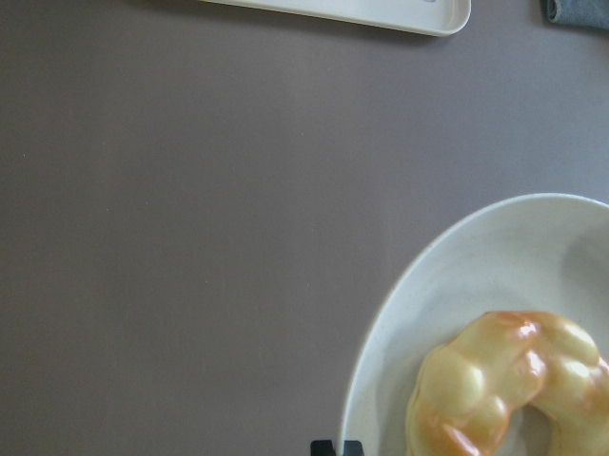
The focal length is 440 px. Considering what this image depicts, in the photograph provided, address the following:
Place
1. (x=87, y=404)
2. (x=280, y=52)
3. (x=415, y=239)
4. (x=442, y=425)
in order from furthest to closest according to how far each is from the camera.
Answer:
(x=415, y=239) > (x=280, y=52) > (x=87, y=404) > (x=442, y=425)

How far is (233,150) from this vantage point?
0.328 metres

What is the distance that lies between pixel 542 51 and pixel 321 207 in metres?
0.294

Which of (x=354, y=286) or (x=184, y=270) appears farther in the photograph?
(x=354, y=286)

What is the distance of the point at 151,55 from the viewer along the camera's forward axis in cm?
31.3

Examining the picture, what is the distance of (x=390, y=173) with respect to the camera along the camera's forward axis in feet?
1.220

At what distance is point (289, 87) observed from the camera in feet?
1.139

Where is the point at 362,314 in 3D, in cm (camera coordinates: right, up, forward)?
(4.5, -6.7, 35.3)

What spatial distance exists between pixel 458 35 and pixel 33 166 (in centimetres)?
36.6

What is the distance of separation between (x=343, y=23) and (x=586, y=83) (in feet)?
0.918

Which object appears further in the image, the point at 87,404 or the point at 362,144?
the point at 362,144

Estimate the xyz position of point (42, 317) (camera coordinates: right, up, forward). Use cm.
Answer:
(-16.5, -5.5, 27.8)

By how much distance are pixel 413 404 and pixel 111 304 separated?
21.0 cm

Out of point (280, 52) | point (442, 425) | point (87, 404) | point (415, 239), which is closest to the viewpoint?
point (442, 425)

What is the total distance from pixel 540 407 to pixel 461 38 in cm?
34.3

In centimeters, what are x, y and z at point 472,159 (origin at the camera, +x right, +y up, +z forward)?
(15.2, 6.5, 40.2)

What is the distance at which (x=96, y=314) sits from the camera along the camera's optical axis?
288mm

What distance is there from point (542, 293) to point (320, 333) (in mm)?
177

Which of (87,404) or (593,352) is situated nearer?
(593,352)

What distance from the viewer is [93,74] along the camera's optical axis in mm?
299

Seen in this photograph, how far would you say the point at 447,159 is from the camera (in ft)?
1.289

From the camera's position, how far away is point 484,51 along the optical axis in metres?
0.417

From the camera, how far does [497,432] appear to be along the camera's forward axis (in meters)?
0.158
